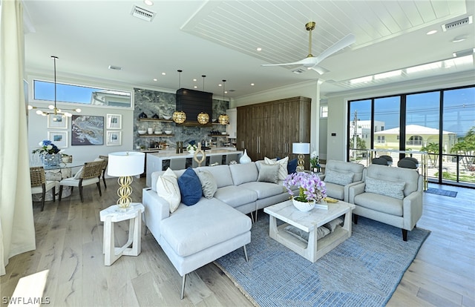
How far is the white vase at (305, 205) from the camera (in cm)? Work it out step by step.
Endpoints: (292, 202), (315, 205)
True span ≈ 30.4 cm
Span in the image = sqrt((315 - 292)^2 + (205 - 202)^2) = 23 px
Focal length ≈ 200 px
Distance from the camera = focal length * true span / span in the image = 200 * 30.4 / 23 = 264.3 cm
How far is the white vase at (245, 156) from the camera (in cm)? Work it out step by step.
Endpoints: (245, 149), (245, 163)
True span ≈ 32.4 cm
Span in the image = 163 - 149 = 14 px
Distance from the camera = focal length * true span / span in the image = 200 * 32.4 / 14 = 462.9 cm
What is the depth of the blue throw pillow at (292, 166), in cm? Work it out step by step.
Endpoints: (292, 159), (291, 173)
True span ≈ 31.8 cm
Span in the image = sqrt((292 - 291)^2 + (173 - 159)^2) = 14 px
Distance from the camera = focal length * true span / span in the image = 200 * 31.8 / 14 = 454.3 cm
